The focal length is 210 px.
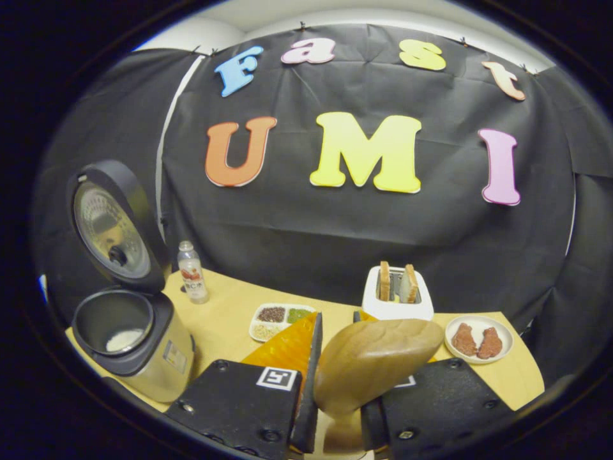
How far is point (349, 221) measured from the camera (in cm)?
65.8

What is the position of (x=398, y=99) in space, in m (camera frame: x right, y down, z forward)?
(0.314, -0.548, 0.553)

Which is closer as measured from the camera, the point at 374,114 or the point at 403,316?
the point at 403,316

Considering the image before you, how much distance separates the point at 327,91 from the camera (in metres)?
0.620

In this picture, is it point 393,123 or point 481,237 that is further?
point 393,123

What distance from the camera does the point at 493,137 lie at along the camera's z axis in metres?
0.426

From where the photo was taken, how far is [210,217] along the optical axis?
30.49 inches

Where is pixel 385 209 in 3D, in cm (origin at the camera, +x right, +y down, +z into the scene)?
(25.1, -7.6, 61.7)

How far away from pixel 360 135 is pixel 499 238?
64.6cm

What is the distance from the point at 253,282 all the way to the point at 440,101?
1.083m

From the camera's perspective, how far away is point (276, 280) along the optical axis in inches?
30.08

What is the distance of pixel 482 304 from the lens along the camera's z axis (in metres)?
0.515

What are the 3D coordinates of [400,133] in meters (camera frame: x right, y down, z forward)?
(0.307, -0.380, 0.576)

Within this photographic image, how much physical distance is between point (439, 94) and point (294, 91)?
0.564m

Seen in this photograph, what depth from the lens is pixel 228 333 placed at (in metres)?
0.418

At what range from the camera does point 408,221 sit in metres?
0.594

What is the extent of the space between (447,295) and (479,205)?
37.7 centimetres

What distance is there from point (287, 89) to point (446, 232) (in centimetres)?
83.2

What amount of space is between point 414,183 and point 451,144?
229 millimetres

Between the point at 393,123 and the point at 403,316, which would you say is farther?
the point at 393,123

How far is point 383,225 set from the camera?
62.3cm
